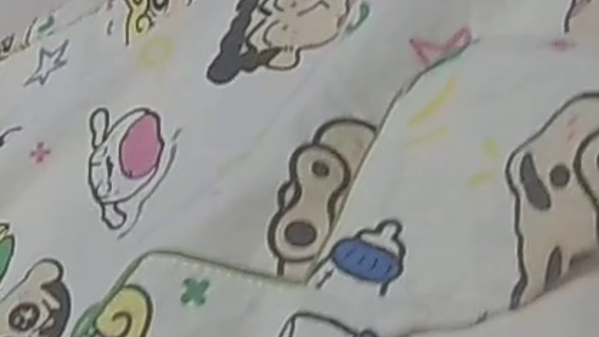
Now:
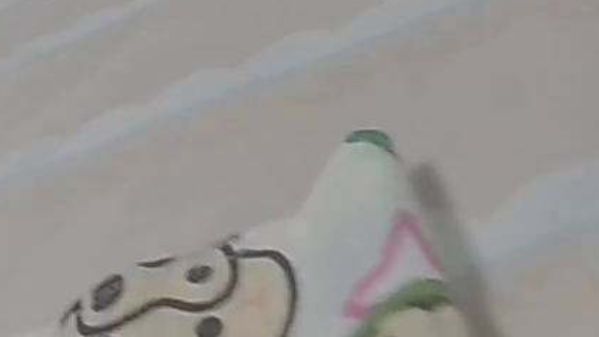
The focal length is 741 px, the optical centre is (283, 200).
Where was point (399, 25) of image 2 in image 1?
out of view
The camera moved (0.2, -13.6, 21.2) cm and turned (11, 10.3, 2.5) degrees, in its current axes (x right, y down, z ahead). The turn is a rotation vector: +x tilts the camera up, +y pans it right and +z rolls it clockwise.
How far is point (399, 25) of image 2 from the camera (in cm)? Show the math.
Same point in image 1: out of view, so can't triangulate
Depth ≈ 17.1 cm
